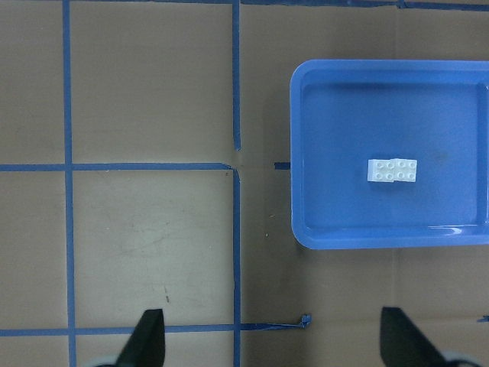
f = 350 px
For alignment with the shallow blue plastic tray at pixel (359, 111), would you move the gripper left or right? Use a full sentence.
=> To line up with the shallow blue plastic tray, the gripper must shift right.
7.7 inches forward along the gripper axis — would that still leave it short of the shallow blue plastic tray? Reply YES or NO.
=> YES.
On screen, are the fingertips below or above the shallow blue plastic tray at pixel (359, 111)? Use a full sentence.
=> In the image, the fingertips are below the shallow blue plastic tray at pixel (359, 111).
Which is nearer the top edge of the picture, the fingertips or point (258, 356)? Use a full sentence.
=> The fingertips are closer to the top edge than point (258, 356).
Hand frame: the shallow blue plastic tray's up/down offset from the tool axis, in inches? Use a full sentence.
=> In tool coordinates, the vertical delta from the gripper's pointing axis to the shallow blue plastic tray is 4.9 inches up.
